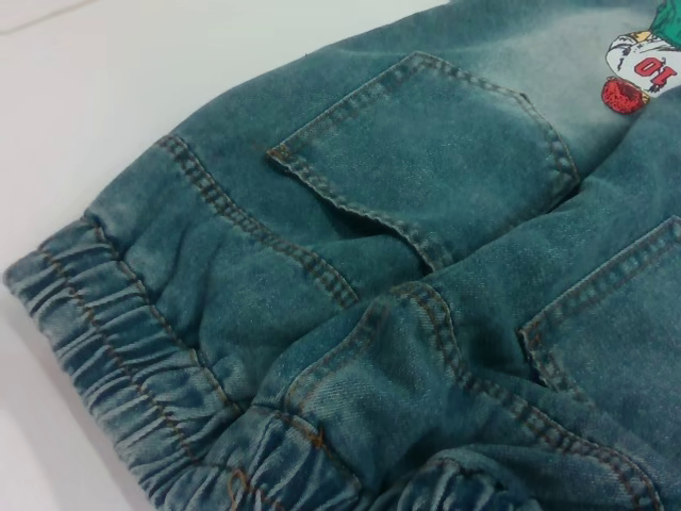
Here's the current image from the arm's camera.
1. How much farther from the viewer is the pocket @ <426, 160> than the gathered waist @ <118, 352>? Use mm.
about 75 millimetres
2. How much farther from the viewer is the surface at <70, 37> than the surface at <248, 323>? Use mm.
about 108 millimetres
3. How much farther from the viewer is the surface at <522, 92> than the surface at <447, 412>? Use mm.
about 123 millimetres
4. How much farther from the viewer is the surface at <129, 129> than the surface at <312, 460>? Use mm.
about 104 millimetres
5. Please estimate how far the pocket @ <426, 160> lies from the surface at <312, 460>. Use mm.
about 164 millimetres
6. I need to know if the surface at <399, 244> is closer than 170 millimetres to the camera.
no
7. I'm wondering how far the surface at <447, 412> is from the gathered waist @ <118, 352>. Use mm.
about 125 millimetres
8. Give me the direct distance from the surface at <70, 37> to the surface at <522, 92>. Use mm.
about 251 millimetres
